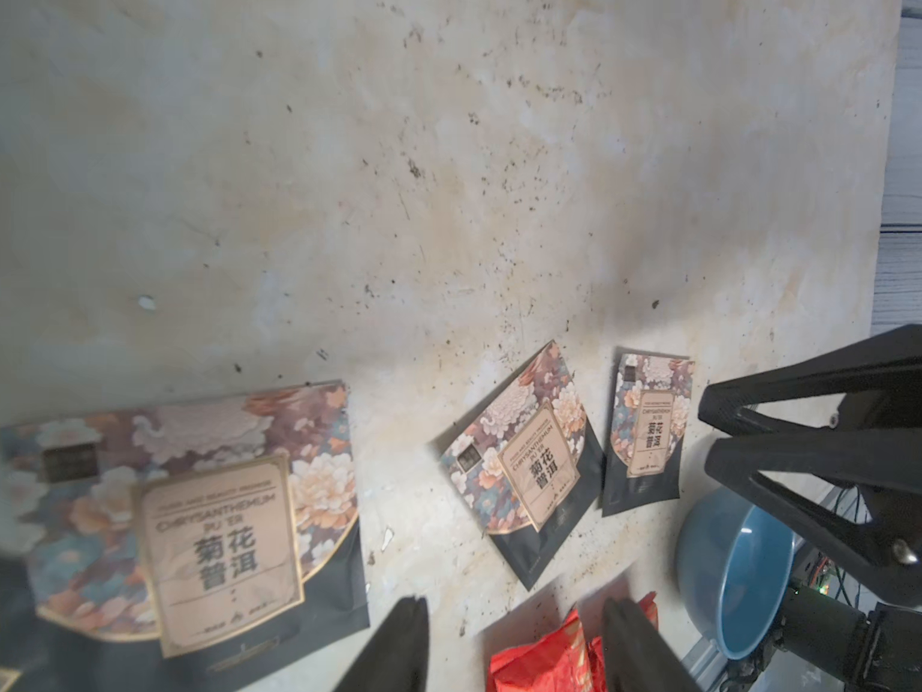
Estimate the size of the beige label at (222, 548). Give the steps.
Physical size: about 5.2 cm
Edges: (205, 471), (241, 633)
Size in pixels = sqrt((241 - 205)^2 + (633 - 471)^2) = 166 px
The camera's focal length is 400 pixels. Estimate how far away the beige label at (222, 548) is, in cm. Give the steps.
Distance from the camera = focal length * physical size / size in pixels = 400 * 5.2 / 166 = 12.5 cm
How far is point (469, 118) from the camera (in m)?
0.154
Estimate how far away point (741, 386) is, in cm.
15.1
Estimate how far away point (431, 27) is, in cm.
14.1
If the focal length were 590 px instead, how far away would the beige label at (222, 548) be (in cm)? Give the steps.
Distance from the camera = focal length * physical size / size in pixels = 590 * 5.2 / 166 = 18.5 cm
